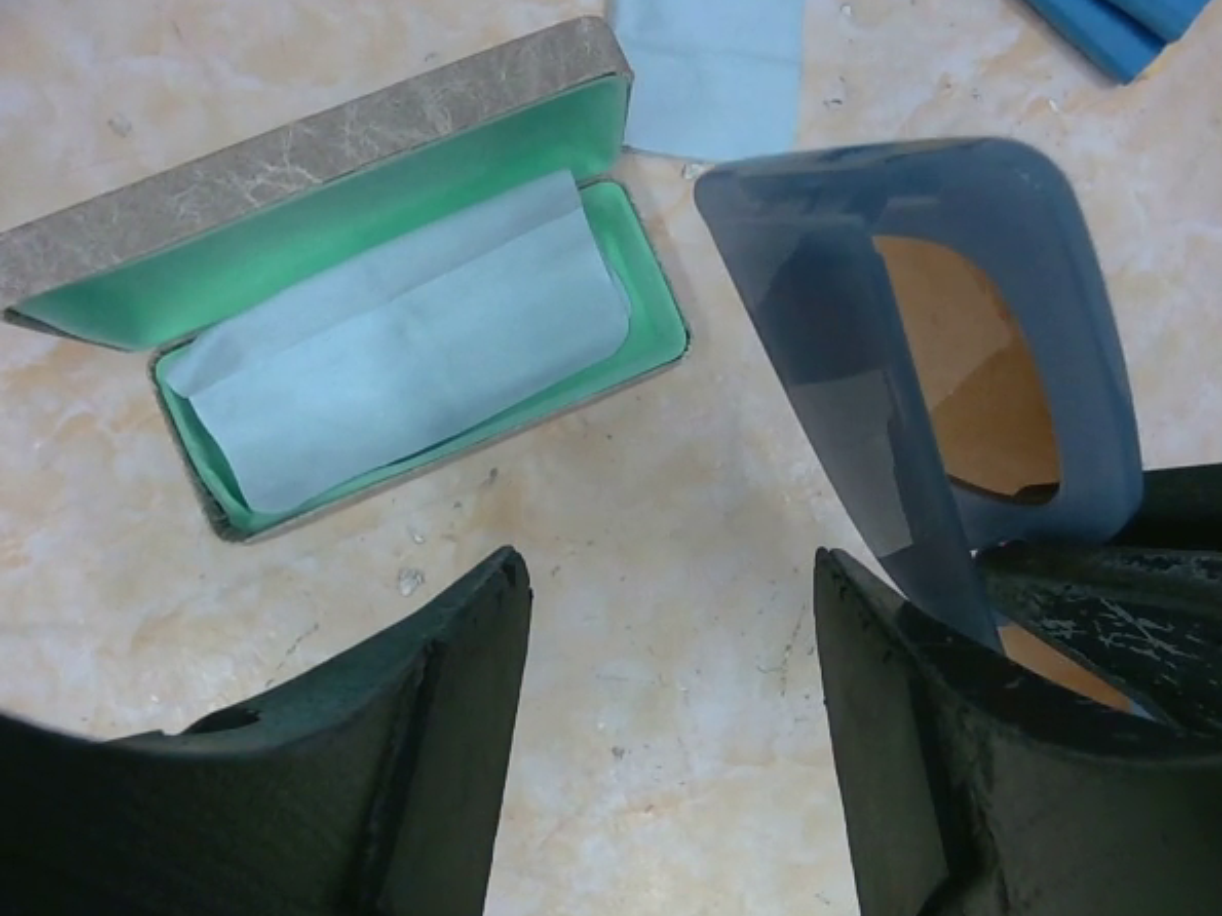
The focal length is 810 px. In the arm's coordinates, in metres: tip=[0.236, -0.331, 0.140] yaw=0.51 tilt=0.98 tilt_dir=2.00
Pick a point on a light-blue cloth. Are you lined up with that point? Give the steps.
Light-blue cloth: pixel (709, 40)
Spot straight below the gripper: (633, 561)
Error right in the picture ~ 0.025 m
Error up in the picture ~ 0.182 m
Picture right, in the arm's axes = (cos(yaw), sin(yaw)) = (cos(0.51), sin(0.51)) = (0.873, 0.488)
Picture up, in the arm's axes = (-sin(yaw), cos(yaw)) = (-0.488, 0.873)
Move = error right * picture right + error up * picture up = 0.025 * (0.873, 0.488) + 0.182 * (-0.488, 0.873) = (-0.067, 0.171) m
Goal = tip + move = (0.236, -0.331) + (-0.067, 0.171) = (0.169, -0.160) m
Distance to move = sqrt((-0.067)**2 + 0.171**2) = 0.184 m
Lined up (within 0.02 m)? 0.184 >= 0.02, so no
